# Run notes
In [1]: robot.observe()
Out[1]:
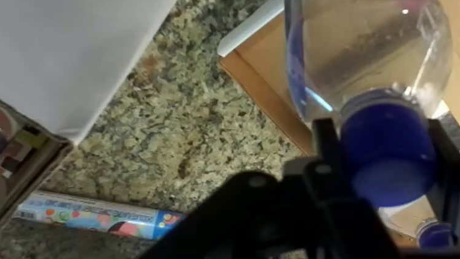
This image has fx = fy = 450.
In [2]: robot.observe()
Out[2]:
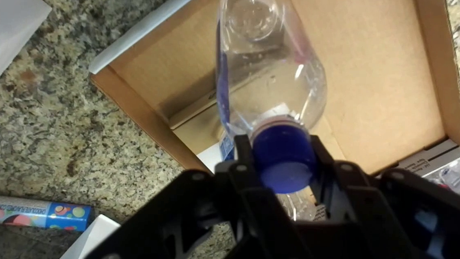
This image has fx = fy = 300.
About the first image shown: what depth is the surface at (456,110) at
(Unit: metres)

0.435

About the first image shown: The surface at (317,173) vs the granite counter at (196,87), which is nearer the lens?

surface at (317,173)

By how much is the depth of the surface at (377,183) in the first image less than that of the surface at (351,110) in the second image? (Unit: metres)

0.260

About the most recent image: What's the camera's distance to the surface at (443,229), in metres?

0.103

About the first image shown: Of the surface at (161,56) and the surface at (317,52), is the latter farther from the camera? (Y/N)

N.

